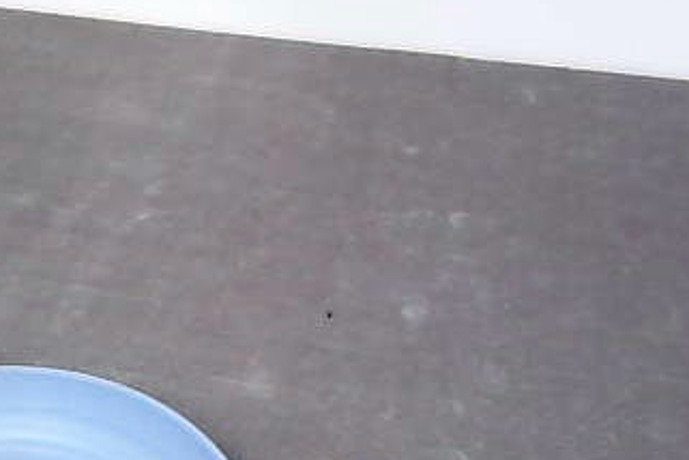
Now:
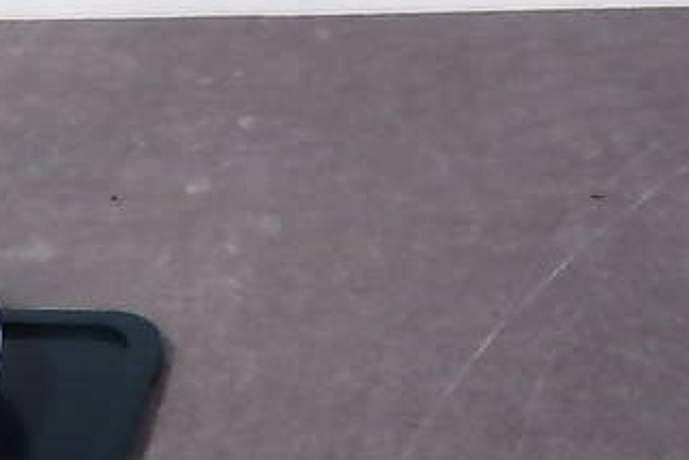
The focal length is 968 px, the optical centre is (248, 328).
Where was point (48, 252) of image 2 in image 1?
[271, 386]
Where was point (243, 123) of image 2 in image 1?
[454, 221]
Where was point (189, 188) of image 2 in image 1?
[407, 311]
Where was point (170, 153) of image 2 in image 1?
[382, 257]
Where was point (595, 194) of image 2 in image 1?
out of view
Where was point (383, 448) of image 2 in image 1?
out of view
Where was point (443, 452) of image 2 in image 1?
out of view
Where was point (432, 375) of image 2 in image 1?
out of view
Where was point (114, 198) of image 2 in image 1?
[330, 315]
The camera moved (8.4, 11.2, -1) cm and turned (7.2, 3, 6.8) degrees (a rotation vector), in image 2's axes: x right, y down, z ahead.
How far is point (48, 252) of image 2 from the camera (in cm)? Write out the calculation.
Match in image 1: (271, 386)
Lens distortion: small
With the camera's turn undone = (271, 386) rotated by (-7.2, -3, -6.8) degrees = (234, 509)
Parallax in y = 509 - 252 = 257 px
Pixels from centre = 509 - 328 = 181 px
Depth = (focal length · move down - pixels from centre · move ahead) / parallax = (968 · 11.2 - 181 · (-1)) / 257 = (10841.6 - (-181)) / 257 = 11022.6 / 257 = 42.9 cm
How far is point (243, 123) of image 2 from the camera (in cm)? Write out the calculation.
Match in image 1: (454, 221)
Lens distortion: small
With the camera's turn undone = (454, 221) rotated by (-7.2, -3, -6.8) degrees = (394, 323)
Parallax in y = 323 - 123 = 200 px
Pixels from centre = 323 - 328 = -5 px
Depth = (focal length · move down - pixels from centre · move ahead) / parallax = (968 · 11.2 - (-5) · (-1)) / 200 = (10841.6 - 5) / 200 = 10836.6 / 200 = 54.2 cm
